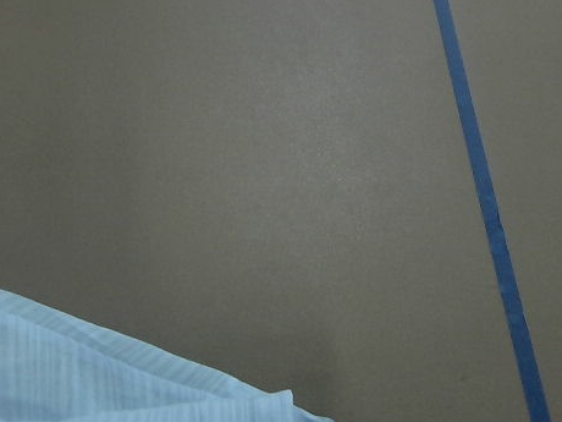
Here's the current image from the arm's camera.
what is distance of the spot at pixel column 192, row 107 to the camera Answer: The spot at pixel column 192, row 107 has a depth from the camera of 324 millimeters.
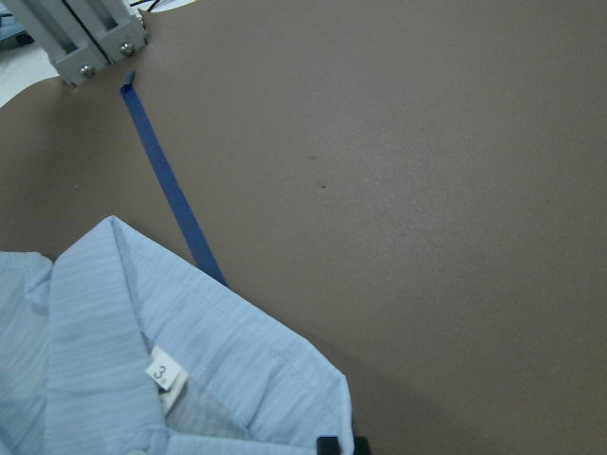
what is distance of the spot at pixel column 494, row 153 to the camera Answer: The spot at pixel column 494, row 153 has a depth from the camera of 223 millimeters.
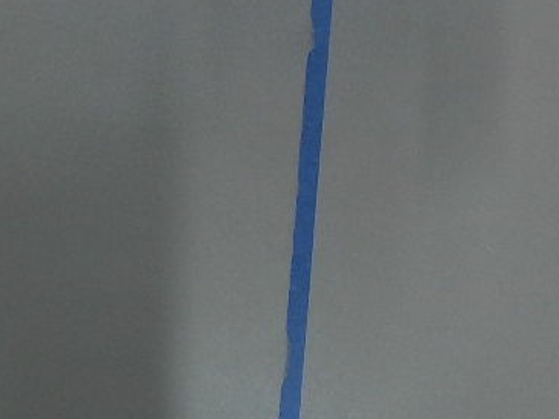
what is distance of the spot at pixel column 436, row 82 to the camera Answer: The spot at pixel column 436, row 82 has a depth from the camera of 338 millimeters.
